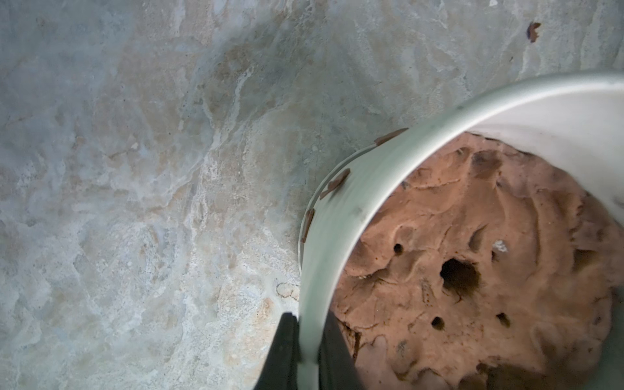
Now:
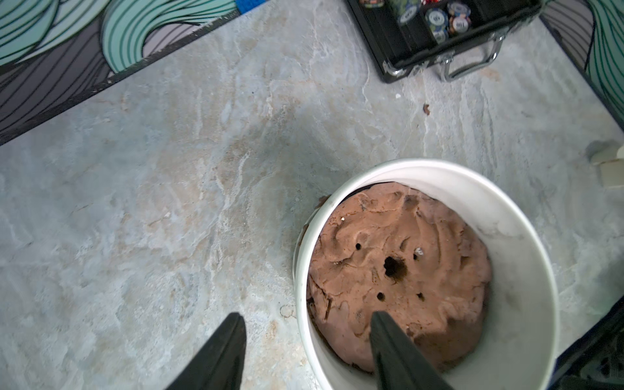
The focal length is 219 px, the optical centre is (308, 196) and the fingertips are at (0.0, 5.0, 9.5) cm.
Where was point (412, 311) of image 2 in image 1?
[490, 343]
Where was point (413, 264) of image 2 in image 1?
[490, 270]
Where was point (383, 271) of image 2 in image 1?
[440, 284]
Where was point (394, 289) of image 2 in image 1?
[459, 311]
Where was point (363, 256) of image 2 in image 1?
[408, 266]
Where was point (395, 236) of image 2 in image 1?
[461, 227]
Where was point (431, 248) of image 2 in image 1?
[522, 240]
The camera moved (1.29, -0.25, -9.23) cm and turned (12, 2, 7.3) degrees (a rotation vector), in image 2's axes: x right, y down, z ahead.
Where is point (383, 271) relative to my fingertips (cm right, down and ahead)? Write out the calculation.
In image 1: (440, 284)
Lens distortion: small
Without the rotation = (440, 284) rotated by (-12, -2, -7.3) degrees = (457, 321)
Disparity in x = 457 − 383 = 74 px
Pixels from centre = 457 − 308 = 149 px
Depth = (focal length × move right − pixels from centre × move ahead) / disparity = (219 × 1.29 − 149 × (-9.23)) / 74 = (282.51 − (-1375.27)) / 74 = 1657.78 / 74 = 22.4 cm
Right of the camera ≈ 7.7 cm
Down from the camera ≈ 7.2 cm
Offset = (right, down, depth) − fingertips = (7.7, 7.2, 22.4) − (0.0, 5.0, 9.5) = (7.7, 2.2, 12.9) cm
Between the fingers? no
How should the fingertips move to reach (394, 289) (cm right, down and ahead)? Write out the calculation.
In image 1: (459, 311)
Lens distortion: small
Without the rotation = (459, 311) rotated by (-12, -2, -7.3) degrees = (485, 350)
Disparity in x = 485 − 394 = 91 px
Pixels from centre = 485 − 308 = 177 px
Depth = (focal length × move right − pixels from centre × move ahead) / disparity = (219 × 1.29 − 177 × (-9.23)) / 91 = (282.51 − (-1633.71)) / 91 = 1916.22 / 91 = 21.1 cm
Right of the camera ≈ 8.2 cm
Down from the camera ≈ 8.3 cm
Offset = (right, down, depth) − fingertips = (8.2, 8.3, 21.1) − (0.0, 5.0, 9.5) = (8.2, 3.3, 11.6) cm
Between the fingers? no
